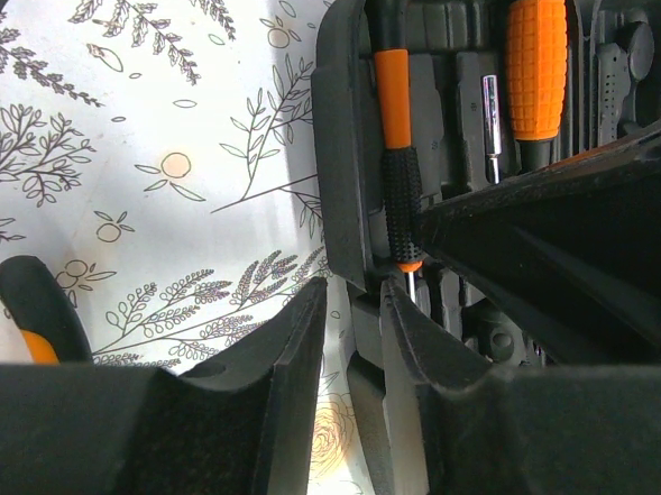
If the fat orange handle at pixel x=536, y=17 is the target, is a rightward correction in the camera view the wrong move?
No.

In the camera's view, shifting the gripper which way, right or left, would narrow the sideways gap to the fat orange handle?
Right.

